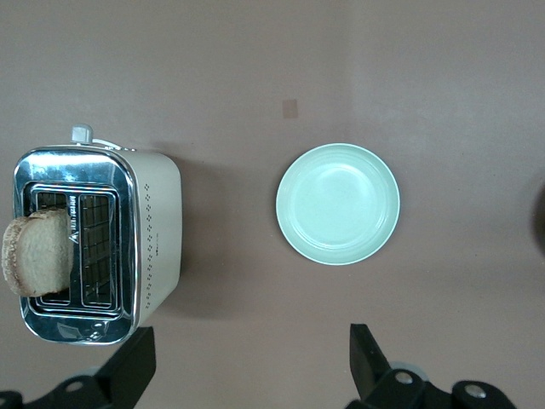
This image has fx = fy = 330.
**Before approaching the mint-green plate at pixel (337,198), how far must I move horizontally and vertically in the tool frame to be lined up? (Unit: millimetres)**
113 millimetres to the right and 45 millimetres up.

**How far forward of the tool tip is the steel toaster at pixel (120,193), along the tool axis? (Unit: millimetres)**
Approx. 223 millimetres.

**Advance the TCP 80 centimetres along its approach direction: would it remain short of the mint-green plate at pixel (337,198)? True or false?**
False.

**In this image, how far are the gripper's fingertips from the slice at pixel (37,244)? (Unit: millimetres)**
Approx. 333 millimetres.

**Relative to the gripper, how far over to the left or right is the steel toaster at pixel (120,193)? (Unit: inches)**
6.7 inches to the left.

